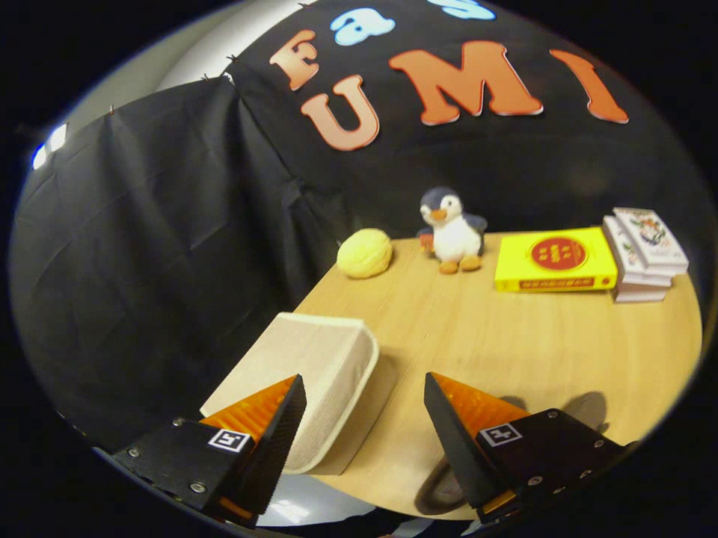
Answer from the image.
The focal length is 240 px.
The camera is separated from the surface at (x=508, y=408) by 85 mm.
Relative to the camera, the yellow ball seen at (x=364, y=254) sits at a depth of 713 mm.
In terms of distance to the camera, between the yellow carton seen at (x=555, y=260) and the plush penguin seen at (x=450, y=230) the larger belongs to the plush penguin.
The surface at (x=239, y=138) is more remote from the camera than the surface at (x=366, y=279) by 178 mm.
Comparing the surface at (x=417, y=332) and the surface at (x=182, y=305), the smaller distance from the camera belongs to the surface at (x=417, y=332).
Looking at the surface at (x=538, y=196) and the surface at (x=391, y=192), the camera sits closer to the surface at (x=538, y=196).
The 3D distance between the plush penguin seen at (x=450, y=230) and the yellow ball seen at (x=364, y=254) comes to 258 mm.
